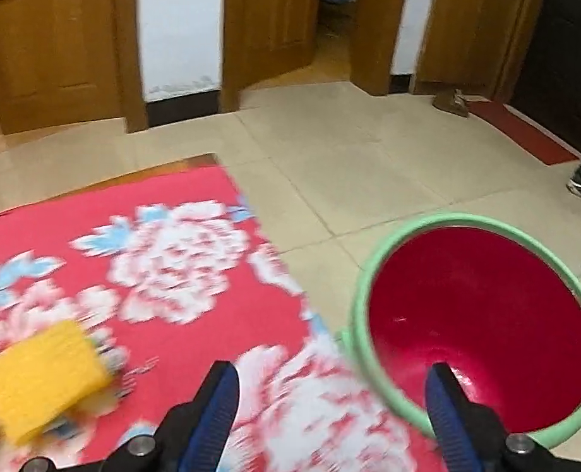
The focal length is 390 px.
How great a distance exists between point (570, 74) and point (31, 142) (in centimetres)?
311.7

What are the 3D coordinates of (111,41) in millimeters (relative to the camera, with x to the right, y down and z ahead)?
(-839, -897, 1488)

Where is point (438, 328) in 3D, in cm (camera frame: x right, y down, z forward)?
(19.7, 12.2, 48.2)

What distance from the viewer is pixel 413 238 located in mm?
368

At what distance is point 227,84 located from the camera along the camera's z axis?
171.8 centimetres

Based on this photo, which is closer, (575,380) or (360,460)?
(360,460)

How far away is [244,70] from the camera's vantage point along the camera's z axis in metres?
1.984

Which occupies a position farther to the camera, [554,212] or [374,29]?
[374,29]

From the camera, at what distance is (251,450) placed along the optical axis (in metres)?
0.192

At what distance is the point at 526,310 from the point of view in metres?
0.377

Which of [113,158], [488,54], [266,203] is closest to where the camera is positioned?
[266,203]

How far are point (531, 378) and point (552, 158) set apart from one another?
194.9 centimetres

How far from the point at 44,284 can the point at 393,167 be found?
1.411 meters

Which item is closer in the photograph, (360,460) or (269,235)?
(360,460)

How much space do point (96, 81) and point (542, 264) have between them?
191.7cm

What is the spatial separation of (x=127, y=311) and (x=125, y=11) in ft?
4.983

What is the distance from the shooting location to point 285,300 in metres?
0.275

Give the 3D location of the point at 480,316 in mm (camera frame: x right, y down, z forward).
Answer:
(238, 100, 439)

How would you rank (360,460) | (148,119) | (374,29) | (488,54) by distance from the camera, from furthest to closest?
(488,54)
(374,29)
(148,119)
(360,460)

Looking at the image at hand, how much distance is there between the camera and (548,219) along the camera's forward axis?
133.0cm

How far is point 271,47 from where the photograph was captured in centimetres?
207.4

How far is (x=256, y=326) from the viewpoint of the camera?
0.258 meters

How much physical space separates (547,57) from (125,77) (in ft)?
8.187
